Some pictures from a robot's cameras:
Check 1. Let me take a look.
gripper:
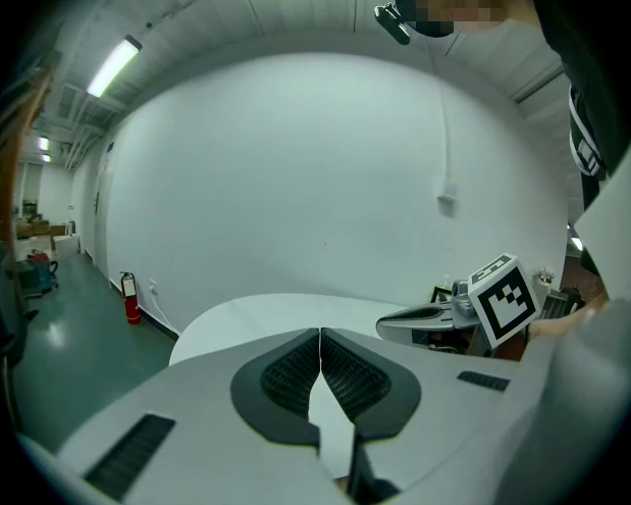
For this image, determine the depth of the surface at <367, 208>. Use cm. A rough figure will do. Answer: 65
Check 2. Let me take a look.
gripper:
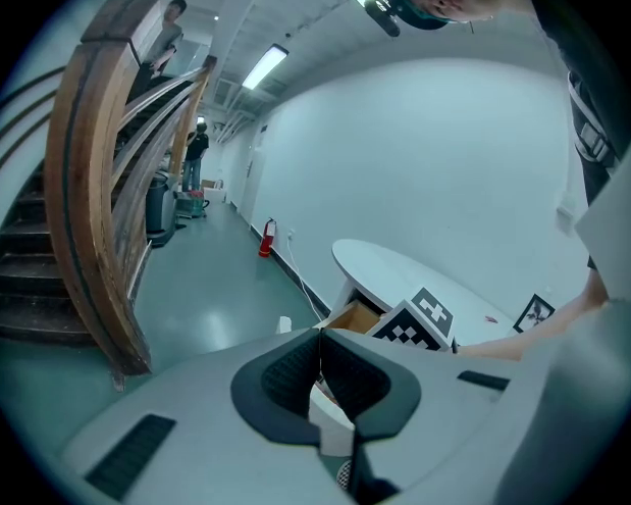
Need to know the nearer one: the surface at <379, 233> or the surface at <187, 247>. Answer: surface at <379, 233>
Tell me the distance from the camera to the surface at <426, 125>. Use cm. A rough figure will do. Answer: 64
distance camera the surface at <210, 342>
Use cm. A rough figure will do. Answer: 75
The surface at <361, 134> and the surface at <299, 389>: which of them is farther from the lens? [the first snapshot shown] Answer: surface at <361, 134>
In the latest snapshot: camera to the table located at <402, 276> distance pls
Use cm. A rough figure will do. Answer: 40
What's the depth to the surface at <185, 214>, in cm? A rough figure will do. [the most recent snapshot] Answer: 210
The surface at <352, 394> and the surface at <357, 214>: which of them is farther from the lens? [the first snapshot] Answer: surface at <357, 214>
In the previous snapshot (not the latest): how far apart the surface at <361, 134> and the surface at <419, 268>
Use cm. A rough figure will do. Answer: 70
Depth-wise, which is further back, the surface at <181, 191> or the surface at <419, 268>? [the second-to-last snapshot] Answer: surface at <181, 191>
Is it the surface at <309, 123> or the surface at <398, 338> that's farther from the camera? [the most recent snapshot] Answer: surface at <309, 123>
